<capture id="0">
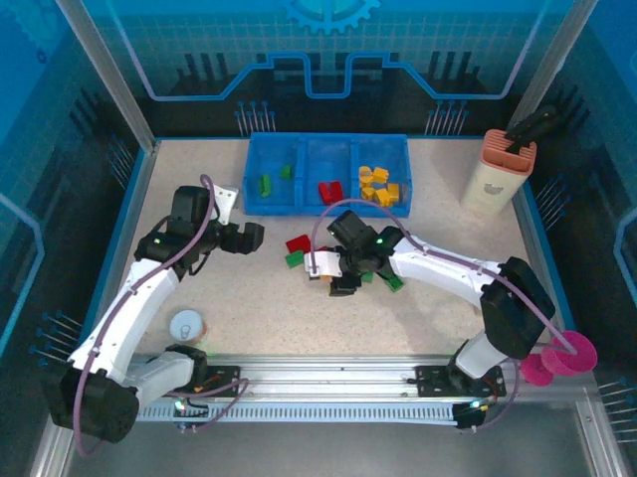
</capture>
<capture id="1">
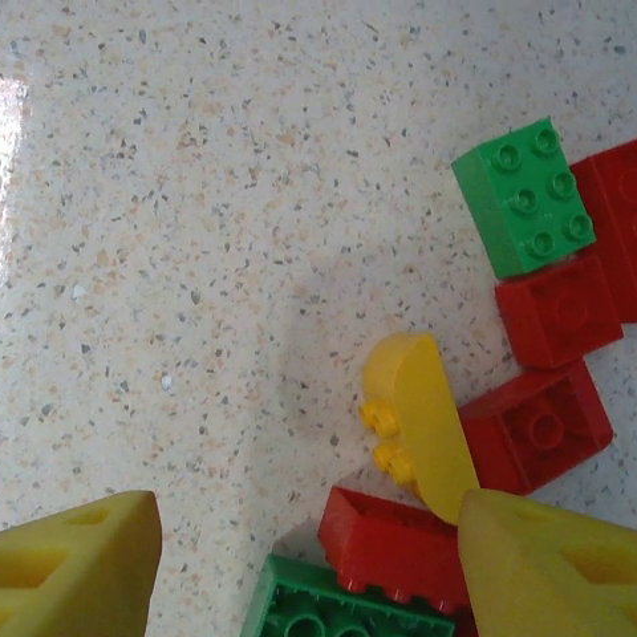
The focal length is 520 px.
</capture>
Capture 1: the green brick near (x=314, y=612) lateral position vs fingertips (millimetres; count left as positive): -2
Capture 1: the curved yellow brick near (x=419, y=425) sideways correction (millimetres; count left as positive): -35
